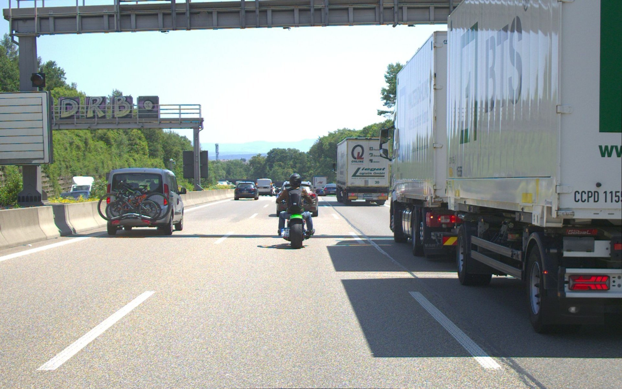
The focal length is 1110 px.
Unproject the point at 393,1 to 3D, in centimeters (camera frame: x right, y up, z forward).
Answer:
(232, 516, 3052)

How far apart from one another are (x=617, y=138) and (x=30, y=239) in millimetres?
18422

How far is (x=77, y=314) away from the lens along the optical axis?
40.9 feet

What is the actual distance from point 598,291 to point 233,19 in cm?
2245

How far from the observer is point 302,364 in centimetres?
930

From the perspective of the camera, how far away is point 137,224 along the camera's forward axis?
2831 centimetres

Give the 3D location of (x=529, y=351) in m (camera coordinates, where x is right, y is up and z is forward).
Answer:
(1.99, -1.45, 10.02)

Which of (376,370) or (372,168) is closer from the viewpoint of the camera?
(376,370)

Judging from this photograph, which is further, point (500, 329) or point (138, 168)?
point (138, 168)

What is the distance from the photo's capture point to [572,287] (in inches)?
371

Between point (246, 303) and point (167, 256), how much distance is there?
8.32m

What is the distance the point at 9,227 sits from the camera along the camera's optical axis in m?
24.1

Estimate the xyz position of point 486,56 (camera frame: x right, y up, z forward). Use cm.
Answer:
(228, 170, 1426)

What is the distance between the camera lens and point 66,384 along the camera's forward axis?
831 cm

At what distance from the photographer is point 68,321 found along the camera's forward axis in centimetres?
1194

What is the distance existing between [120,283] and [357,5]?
16.2 meters

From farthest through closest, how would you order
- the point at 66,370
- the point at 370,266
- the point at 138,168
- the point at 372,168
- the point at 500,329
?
the point at 372,168 > the point at 138,168 > the point at 370,266 > the point at 500,329 > the point at 66,370

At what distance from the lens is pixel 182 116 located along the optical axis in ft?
262

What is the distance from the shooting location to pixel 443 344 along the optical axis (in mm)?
10329

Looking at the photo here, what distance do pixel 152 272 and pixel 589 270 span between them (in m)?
9.95

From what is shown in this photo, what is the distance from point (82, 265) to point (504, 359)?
37.7ft

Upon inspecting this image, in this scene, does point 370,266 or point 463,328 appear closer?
point 463,328

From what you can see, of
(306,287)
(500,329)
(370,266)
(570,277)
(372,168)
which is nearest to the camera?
(570,277)
